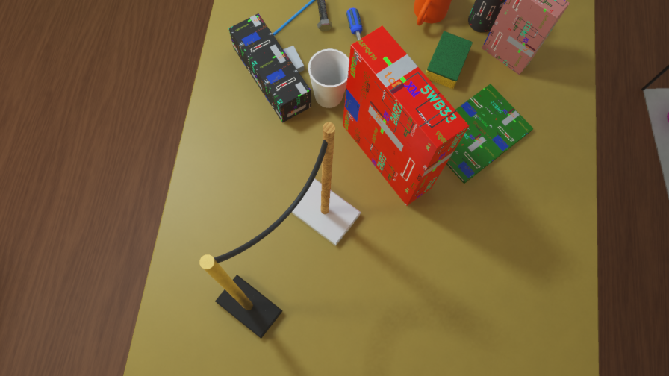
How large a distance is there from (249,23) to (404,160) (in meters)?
0.399

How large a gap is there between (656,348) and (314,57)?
5.153 feet

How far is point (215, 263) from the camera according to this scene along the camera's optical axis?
58.5 centimetres

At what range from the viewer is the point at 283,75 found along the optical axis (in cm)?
100.9

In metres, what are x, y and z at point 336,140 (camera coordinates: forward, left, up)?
(1.046, -0.003, 0.087)

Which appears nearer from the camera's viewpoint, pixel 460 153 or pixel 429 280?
pixel 429 280

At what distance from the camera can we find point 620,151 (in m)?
2.065

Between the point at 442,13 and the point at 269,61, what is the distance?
356 millimetres

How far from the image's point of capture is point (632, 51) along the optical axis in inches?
86.62

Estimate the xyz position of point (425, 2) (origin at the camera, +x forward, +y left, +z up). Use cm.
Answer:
(106.8, -17.0, 34.8)

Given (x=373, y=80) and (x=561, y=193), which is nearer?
(x=373, y=80)

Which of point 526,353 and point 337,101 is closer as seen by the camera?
point 526,353

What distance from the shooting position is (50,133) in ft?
6.630

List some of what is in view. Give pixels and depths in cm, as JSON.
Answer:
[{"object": "screwdriver", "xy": [355, 22], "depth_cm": 109.9}, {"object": "bolt", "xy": [323, 17], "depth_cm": 110.5}, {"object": "mug", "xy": [431, 10], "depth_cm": 109.5}, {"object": "box", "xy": [399, 116], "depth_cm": 80.1}]

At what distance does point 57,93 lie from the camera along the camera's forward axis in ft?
6.793

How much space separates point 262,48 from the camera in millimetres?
1025

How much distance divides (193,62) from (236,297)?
1535mm

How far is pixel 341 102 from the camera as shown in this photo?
1.071m
